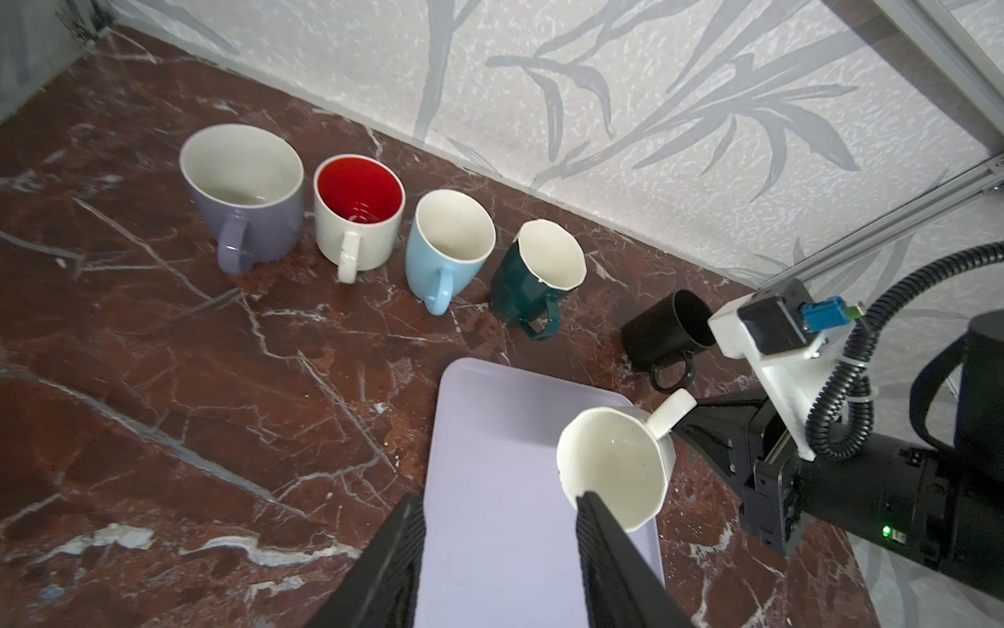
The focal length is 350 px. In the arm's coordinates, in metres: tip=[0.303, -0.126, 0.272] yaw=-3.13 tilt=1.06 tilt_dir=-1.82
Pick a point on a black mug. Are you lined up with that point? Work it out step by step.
Black mug: pixel (665, 331)
Spot straight below the gripper: (365, 533)
Offset right in the image ≈ 0.329 m
Offset up in the image ≈ 0.211 m
Image right, in the arm's axes = (cos(yaw), sin(yaw)) = (cos(-3.13), sin(-3.13)) = (-1.000, -0.012)
Image up, in the arm's axes = (-sin(yaw), cos(yaw)) = (0.012, -1.000)
Move = offset right × image right + offset up × image up = 0.329 × (-1.000, -0.012) + 0.211 × (0.012, -1.000) = (-0.326, -0.215) m
Target = tip + move = (0.303, -0.126) + (-0.326, -0.215) = (-0.023, -0.341) m
Distance to move = √((-0.326)² + (-0.215)²) = 0.391 m
Lined up (within 0.02 m)? 0.391 ≥ 0.02, so no
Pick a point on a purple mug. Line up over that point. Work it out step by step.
Purple mug: pixel (244, 190)
Spot straight below the gripper: (365, 533)
Offset right in the image ≈ -0.171 m
Offset up in the image ≈ 0.281 m
Image right, in the arm's axes = (cos(yaw), sin(yaw)) = (cos(-3.13), sin(-3.13)) = (-1.000, -0.012)
Image up, in the arm's axes = (-sin(yaw), cos(yaw)) = (0.012, -1.000)
Move = offset right × image right + offset up × image up = -0.171 × (-1.000, -0.012) + 0.281 × (0.012, -1.000) = (0.174, -0.279) m
Target = tip + move = (0.303, -0.126) + (0.174, -0.279) = (0.477, -0.405) m
Distance to move = √(0.174² + (-0.279)²) = 0.329 m
Lined up to begin with (within 0.02 m)? 0.329 ≥ 0.02, so no
